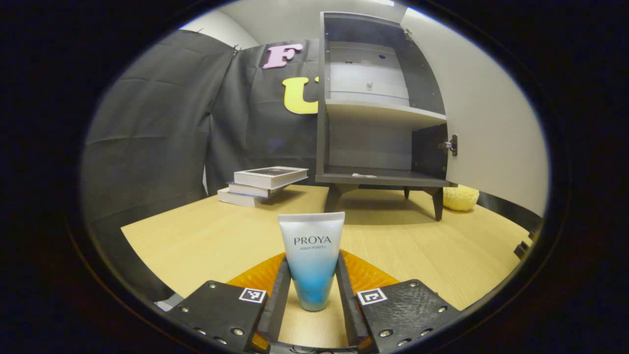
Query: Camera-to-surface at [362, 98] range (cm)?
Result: 60.8
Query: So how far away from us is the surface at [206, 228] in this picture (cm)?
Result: 33.0
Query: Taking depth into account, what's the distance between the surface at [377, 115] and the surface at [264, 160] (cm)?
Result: 76.3
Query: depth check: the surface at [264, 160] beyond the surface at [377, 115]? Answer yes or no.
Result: yes
